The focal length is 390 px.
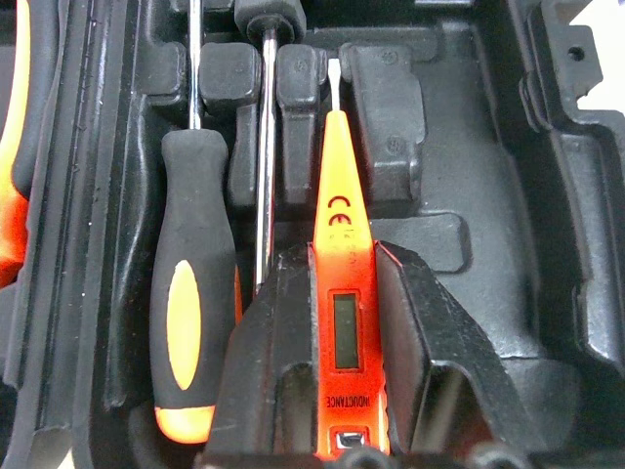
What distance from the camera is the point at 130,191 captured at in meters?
0.11

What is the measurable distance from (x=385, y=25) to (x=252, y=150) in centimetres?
7.1

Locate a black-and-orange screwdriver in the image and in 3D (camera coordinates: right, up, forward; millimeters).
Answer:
(190, 321), at (-30, -21, 95)

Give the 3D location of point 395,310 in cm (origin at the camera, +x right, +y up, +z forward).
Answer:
(1.6, -1.5, 7.6)

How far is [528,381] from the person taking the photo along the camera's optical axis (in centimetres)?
11.0

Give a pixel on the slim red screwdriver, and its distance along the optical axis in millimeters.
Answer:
[340,294], 91 millimeters

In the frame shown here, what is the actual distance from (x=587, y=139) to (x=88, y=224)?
0.456 feet

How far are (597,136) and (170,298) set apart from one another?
124 mm

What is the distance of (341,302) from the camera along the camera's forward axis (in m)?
0.09

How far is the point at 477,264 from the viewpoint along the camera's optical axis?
120 millimetres

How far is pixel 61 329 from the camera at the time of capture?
0.09 meters

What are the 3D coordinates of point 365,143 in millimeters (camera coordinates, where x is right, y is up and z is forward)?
(15, 26, 109)

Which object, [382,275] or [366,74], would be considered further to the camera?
[366,74]

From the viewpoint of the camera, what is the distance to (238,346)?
6.4 cm

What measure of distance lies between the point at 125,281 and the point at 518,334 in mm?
113

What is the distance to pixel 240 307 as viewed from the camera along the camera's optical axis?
0.11 metres

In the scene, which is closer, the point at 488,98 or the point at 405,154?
the point at 405,154

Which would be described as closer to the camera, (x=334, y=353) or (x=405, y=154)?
(x=334, y=353)

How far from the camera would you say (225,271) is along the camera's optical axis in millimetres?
102
